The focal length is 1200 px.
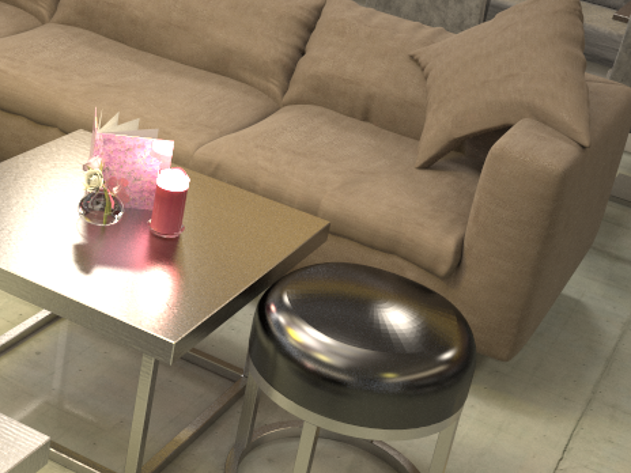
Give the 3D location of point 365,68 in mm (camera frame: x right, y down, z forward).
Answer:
(131, -446, 3179)

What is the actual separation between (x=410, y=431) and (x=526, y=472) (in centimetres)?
60

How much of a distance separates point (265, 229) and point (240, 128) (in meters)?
0.68

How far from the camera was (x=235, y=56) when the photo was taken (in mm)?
3316

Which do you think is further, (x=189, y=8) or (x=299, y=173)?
(x=189, y=8)

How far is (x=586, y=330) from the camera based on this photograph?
3282mm

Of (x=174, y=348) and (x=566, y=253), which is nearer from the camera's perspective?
(x=174, y=348)

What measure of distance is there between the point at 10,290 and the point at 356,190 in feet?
3.16

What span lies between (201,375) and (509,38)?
3.55 ft

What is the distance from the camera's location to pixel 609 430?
2.86 metres

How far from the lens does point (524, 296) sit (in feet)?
8.84

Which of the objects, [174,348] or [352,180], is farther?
[352,180]

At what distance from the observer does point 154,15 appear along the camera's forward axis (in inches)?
133

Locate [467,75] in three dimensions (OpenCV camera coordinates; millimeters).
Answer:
(369, -394, 2935)

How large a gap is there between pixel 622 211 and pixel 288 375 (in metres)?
2.30

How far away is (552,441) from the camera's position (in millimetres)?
2766

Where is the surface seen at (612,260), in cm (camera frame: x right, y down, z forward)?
(91, 7, 374)

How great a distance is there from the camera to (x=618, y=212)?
4109 millimetres

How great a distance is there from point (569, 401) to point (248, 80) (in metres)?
1.21

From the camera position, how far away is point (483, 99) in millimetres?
2888

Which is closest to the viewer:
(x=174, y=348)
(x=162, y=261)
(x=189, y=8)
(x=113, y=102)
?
(x=174, y=348)

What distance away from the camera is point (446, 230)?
9.02 feet

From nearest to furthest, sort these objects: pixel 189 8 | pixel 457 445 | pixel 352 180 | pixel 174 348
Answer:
pixel 174 348 < pixel 457 445 < pixel 352 180 < pixel 189 8
